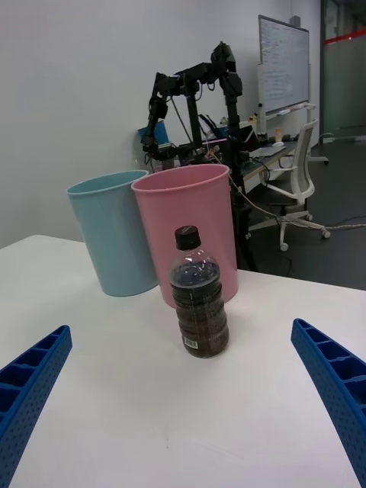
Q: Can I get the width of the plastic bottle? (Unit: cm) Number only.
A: 6.4
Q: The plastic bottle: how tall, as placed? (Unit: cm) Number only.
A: 18.0
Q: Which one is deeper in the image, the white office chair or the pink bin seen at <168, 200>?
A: white office chair
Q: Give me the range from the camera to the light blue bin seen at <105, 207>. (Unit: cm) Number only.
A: 52.5
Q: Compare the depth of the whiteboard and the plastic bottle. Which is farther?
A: whiteboard
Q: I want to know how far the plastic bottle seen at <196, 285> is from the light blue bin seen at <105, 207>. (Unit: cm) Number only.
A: 24.3
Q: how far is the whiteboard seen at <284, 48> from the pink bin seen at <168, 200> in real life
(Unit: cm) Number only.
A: 396.9
